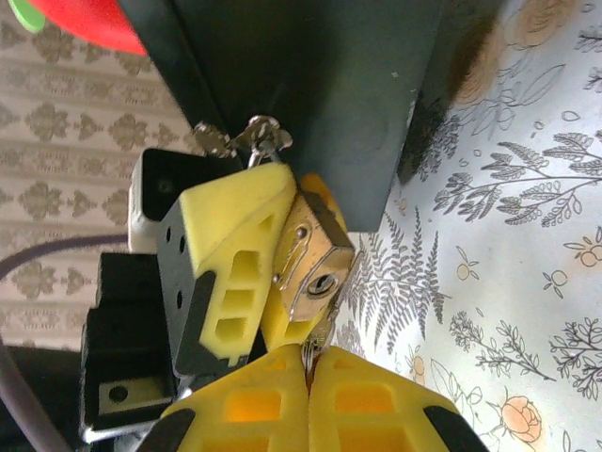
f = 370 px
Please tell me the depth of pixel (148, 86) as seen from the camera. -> 0.691 m
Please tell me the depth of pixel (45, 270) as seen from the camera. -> 0.655 m
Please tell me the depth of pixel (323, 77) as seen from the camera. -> 0.126 m
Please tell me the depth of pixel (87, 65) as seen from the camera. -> 0.666 m
